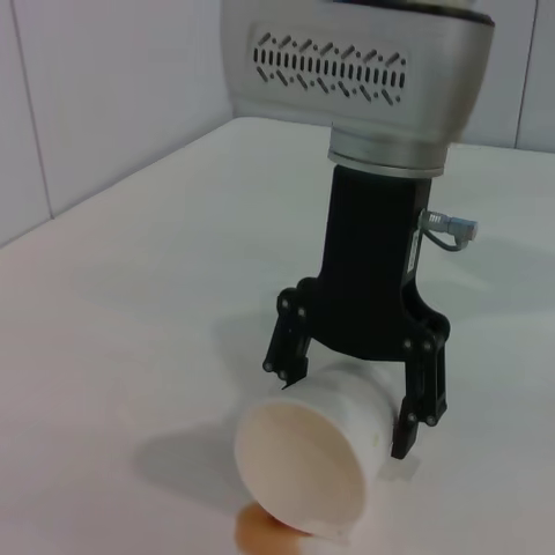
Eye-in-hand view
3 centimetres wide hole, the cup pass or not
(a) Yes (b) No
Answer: b
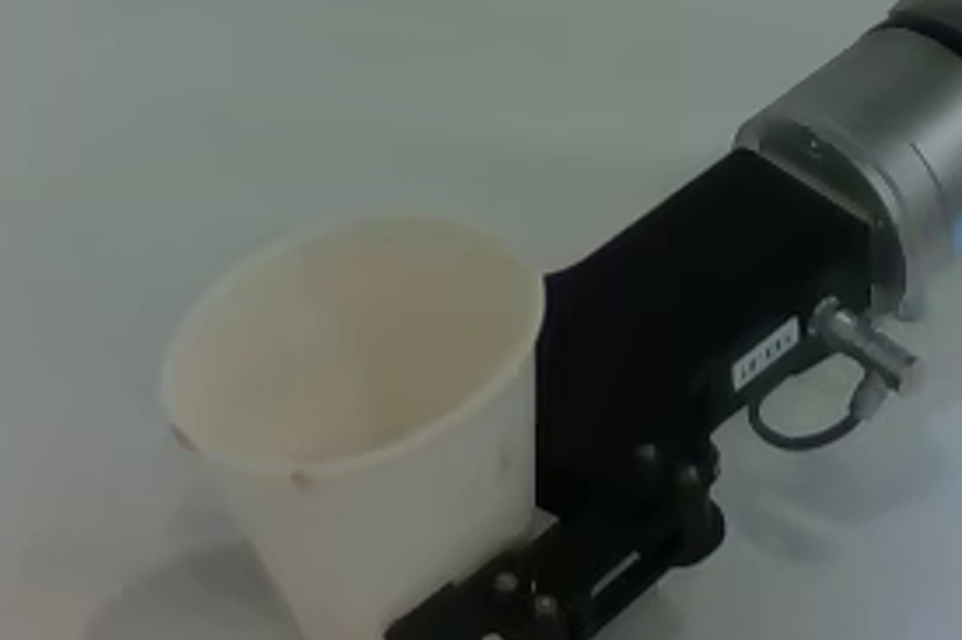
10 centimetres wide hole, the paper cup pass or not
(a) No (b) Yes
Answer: b
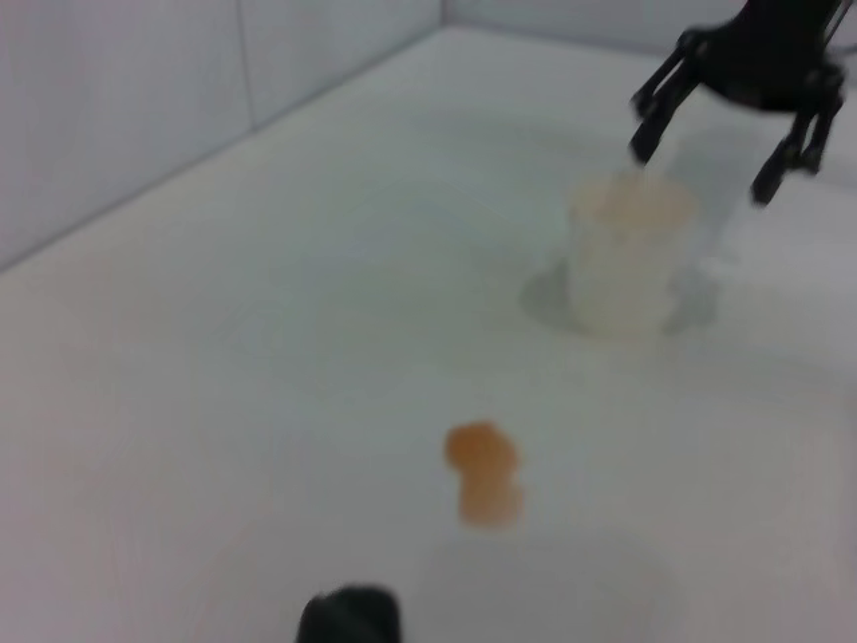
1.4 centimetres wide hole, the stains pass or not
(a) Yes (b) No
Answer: b
